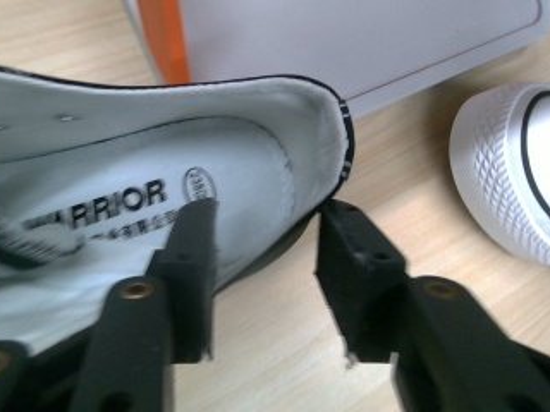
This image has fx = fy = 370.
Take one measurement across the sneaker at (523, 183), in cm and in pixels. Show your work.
True span: about 9.0 cm
Opposite edges: (523, 84), (523, 256)
Span in pixels = 256 - 84 = 172 px
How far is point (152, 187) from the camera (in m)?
0.14
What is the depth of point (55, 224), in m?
0.12
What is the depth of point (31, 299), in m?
0.13
